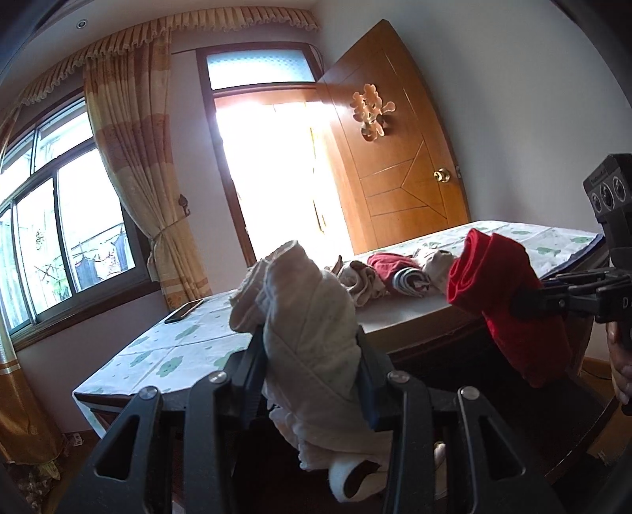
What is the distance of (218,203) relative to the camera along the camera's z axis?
120.7 cm

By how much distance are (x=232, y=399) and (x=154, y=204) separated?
1250 millimetres

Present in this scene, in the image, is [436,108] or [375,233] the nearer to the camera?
[436,108]

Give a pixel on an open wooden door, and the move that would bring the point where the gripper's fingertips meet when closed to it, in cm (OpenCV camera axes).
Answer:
(395, 158), offset (44.2, -60.5, 96.3)

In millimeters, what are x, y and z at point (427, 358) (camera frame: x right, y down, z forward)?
(125, 92, 221)

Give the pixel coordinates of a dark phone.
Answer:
(183,311)

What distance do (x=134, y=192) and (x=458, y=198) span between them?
1.522 meters

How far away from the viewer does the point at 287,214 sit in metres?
2.755

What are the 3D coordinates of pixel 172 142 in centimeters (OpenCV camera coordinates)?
(-75.8, -70.5, 105.1)

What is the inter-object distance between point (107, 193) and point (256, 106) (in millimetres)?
1151

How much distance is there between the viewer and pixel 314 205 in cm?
293.2

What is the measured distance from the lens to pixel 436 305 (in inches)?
11.42

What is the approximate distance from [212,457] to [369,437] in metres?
0.074

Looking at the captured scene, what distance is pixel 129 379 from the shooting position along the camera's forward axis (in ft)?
0.989

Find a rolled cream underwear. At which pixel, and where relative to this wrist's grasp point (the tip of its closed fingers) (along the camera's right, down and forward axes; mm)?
(312,324), offset (2, -12, -31)

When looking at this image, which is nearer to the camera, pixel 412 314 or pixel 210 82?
pixel 412 314

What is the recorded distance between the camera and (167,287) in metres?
1.025

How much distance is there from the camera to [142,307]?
3.346 feet

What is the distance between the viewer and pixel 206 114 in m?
1.115
